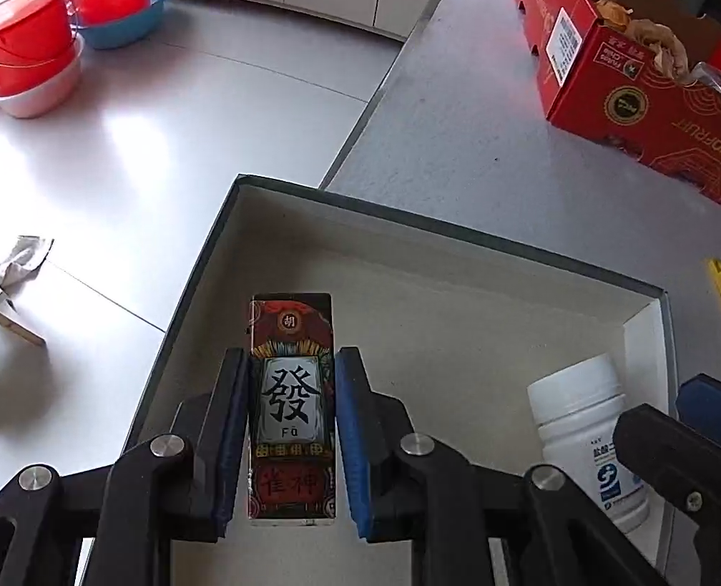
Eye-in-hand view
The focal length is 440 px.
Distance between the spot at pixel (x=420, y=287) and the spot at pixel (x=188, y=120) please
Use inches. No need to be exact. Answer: It's about 37 in.
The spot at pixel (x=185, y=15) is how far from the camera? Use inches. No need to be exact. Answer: Looks like 44 in.
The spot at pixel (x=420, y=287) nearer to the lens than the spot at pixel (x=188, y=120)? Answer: Yep
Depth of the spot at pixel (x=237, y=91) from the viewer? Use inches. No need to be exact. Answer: The camera is 39 in from the spot at pixel (x=237, y=91).
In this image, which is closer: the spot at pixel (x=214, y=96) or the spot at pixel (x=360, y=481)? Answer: The spot at pixel (x=360, y=481) is nearer the lens.
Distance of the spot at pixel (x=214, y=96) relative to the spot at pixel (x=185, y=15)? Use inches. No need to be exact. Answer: They're about 18 in apart.
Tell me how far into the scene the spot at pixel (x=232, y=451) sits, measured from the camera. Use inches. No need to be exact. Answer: It's roughly 3 in from the lens.
